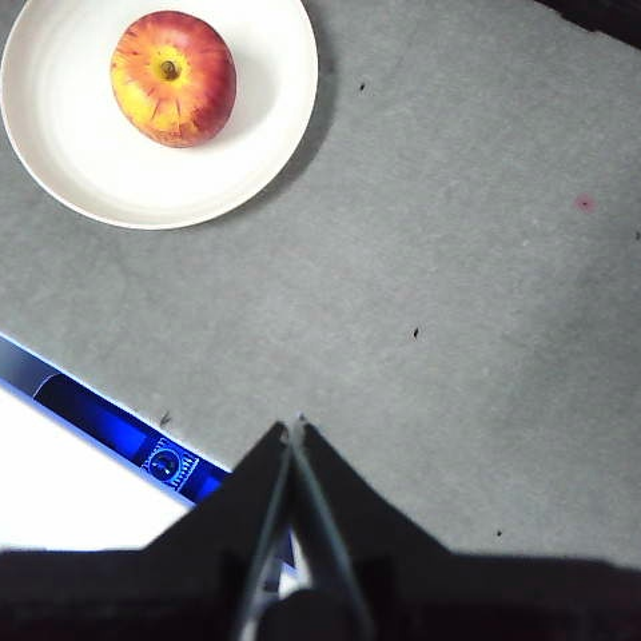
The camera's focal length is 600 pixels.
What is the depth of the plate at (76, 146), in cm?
37.4
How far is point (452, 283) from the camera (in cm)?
37.1
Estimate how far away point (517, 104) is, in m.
0.386
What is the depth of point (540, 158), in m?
0.380
